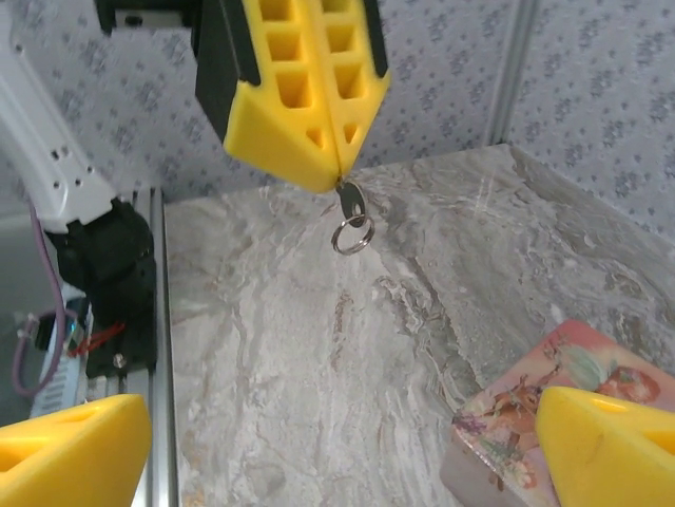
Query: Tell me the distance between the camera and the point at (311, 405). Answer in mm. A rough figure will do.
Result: 413 millimeters
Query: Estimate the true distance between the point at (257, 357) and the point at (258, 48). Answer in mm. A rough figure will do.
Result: 392 millimeters
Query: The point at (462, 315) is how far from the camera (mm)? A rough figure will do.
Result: 503 millimeters
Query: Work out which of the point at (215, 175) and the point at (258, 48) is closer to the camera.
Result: the point at (258, 48)
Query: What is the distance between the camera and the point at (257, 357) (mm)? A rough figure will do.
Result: 459 millimeters
